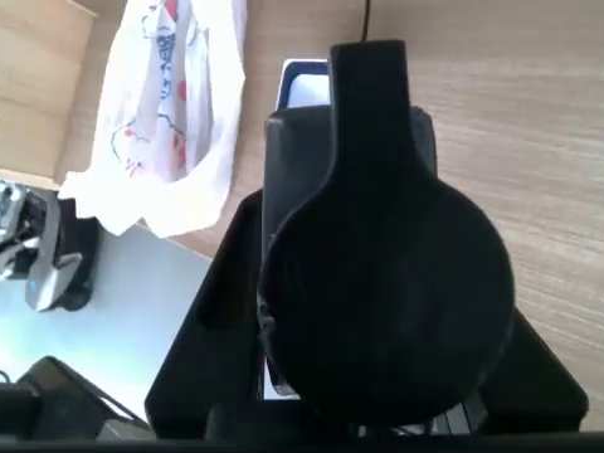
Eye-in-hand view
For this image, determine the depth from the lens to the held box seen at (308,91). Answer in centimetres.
38.7 centimeters
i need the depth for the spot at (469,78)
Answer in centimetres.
36.8 centimeters
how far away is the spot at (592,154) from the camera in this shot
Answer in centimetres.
30.8 centimeters
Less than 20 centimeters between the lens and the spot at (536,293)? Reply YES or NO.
NO
